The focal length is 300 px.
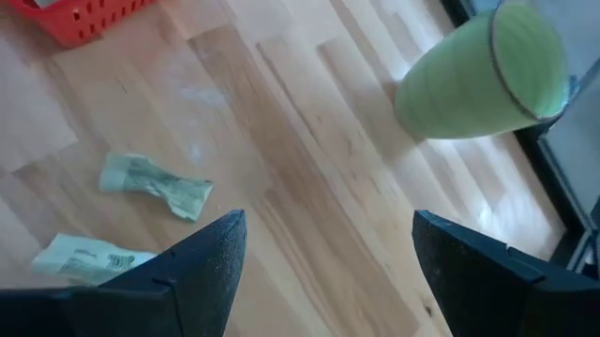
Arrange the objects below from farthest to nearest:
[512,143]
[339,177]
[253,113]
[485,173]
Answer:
[512,143] → [485,173] → [339,177] → [253,113]

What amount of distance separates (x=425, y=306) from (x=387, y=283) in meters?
0.046

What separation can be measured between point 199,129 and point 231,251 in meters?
0.135

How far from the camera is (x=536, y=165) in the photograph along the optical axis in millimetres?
359

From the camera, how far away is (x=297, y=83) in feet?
0.797

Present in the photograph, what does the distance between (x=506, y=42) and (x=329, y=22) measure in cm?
14.2

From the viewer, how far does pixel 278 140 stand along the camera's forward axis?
228mm

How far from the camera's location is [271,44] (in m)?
0.238

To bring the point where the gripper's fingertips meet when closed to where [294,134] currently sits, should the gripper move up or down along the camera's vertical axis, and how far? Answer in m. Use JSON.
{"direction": "up", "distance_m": 0.046}

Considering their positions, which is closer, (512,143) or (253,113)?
(253,113)

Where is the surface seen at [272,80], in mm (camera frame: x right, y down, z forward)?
(-25, -68, 234)

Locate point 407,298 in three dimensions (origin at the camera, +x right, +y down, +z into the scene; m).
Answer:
(0.087, 0.108, 0.256)

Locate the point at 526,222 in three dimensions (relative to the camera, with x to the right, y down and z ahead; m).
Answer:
(0.252, 0.060, 0.342)

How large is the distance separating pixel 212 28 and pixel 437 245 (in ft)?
0.686

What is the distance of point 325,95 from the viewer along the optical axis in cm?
25.3

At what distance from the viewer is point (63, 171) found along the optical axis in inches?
6.64

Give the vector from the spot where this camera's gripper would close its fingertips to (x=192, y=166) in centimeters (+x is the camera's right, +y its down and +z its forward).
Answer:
(-8.3, -2.1, 9.0)

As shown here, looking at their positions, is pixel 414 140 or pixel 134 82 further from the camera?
pixel 414 140

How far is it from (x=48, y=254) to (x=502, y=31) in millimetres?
326

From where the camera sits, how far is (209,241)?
0.261ft

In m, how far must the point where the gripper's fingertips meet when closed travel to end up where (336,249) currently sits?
0.133

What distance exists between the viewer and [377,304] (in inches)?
9.52

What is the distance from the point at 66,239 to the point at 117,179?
4.0 centimetres

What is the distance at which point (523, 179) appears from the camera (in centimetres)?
35.3

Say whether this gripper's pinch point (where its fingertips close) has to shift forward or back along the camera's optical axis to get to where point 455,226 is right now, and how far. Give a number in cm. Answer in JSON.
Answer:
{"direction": "back", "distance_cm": 1.9}

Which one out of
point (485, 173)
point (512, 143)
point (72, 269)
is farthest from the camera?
point (512, 143)
